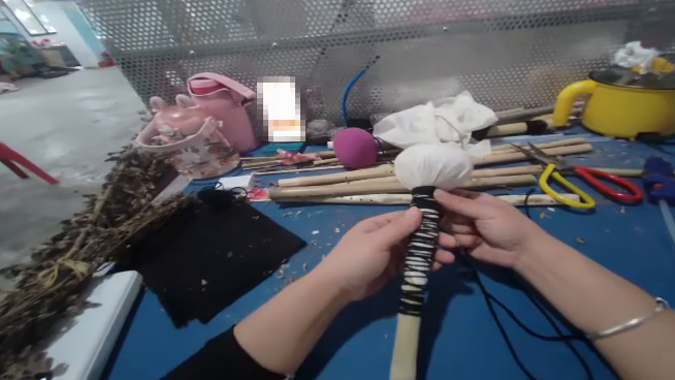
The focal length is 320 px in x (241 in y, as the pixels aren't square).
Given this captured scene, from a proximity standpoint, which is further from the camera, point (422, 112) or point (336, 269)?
point (422, 112)

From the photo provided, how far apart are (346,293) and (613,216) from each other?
1.176 ft

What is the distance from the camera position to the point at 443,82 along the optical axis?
2.008 ft

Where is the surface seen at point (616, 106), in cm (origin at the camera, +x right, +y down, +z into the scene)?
(47.8, -19.0, 49.8)

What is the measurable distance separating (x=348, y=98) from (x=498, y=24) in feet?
1.055

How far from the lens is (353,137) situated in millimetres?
524

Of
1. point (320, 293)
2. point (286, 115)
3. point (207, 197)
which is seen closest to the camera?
point (320, 293)

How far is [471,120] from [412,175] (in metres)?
0.313

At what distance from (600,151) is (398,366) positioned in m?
0.535

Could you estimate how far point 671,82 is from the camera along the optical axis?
1.539 feet

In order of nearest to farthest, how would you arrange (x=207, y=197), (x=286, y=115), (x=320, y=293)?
1. (x=320, y=293)
2. (x=207, y=197)
3. (x=286, y=115)

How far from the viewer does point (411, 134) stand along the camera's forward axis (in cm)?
53.0

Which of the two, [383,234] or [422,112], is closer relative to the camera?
[383,234]

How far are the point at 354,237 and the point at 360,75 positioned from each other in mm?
466

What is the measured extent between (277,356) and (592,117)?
0.675 metres

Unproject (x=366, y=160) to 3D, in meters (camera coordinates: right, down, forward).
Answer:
(0.050, -0.069, 0.542)

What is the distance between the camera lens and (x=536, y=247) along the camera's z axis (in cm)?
26.9

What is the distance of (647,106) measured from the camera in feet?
1.552

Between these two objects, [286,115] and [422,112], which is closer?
[422,112]

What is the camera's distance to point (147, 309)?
0.383 meters

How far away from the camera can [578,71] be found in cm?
56.8

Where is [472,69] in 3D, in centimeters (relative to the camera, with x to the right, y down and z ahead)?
(26.3, -31.3, 58.1)

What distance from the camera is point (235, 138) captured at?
0.658 m
